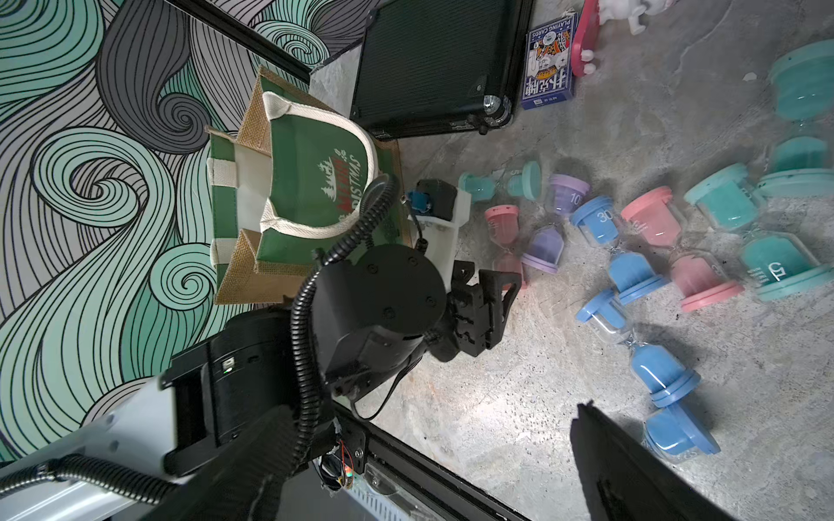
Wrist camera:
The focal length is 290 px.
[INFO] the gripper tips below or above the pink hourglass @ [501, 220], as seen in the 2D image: below
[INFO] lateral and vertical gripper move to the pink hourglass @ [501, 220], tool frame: right by 95 millimeters; down by 39 millimeters
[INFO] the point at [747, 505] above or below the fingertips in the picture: below
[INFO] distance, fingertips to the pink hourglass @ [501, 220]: 308 millimeters
